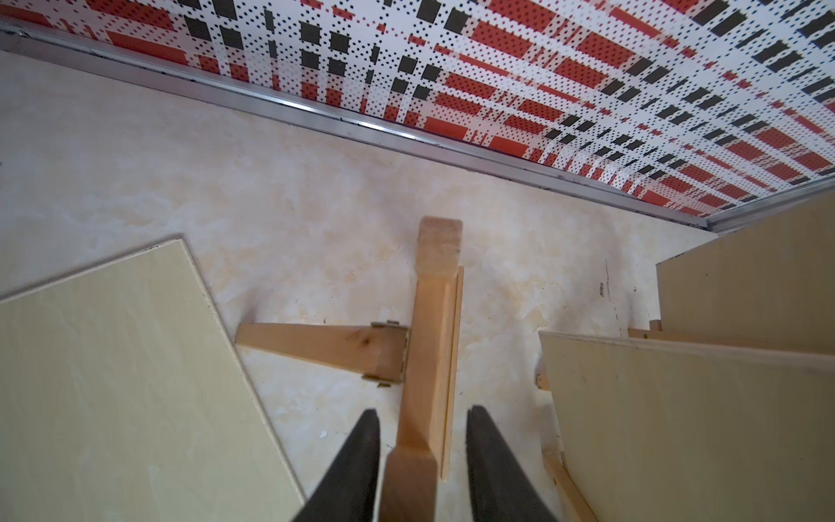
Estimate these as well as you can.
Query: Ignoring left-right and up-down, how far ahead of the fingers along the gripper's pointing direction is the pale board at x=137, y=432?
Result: 89 millimeters
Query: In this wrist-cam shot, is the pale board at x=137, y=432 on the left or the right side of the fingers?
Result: left
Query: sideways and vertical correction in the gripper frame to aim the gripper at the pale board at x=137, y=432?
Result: left by 229 millimeters / down by 135 millimeters
